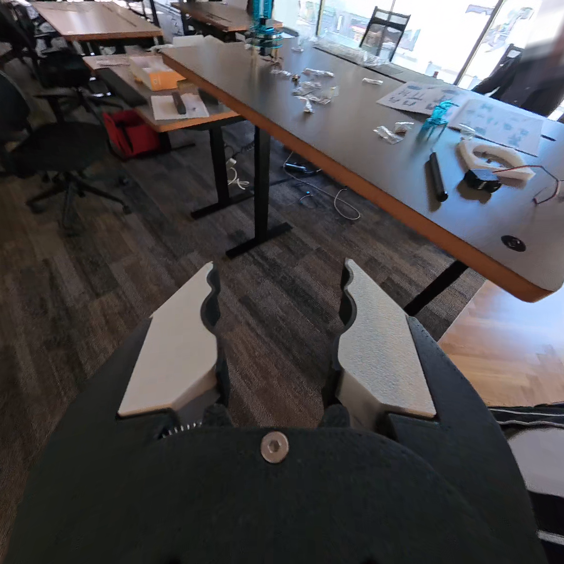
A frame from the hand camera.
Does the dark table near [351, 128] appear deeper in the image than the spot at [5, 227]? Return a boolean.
false
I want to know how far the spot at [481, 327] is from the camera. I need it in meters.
1.489 meters.
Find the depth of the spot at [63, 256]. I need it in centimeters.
155.4 centimeters or so.
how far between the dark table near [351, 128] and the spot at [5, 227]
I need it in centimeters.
Close to 235.6 centimeters.
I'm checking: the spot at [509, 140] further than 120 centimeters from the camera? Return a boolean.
false
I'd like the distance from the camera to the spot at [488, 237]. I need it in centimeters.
Somewhere near 37.3 centimeters.
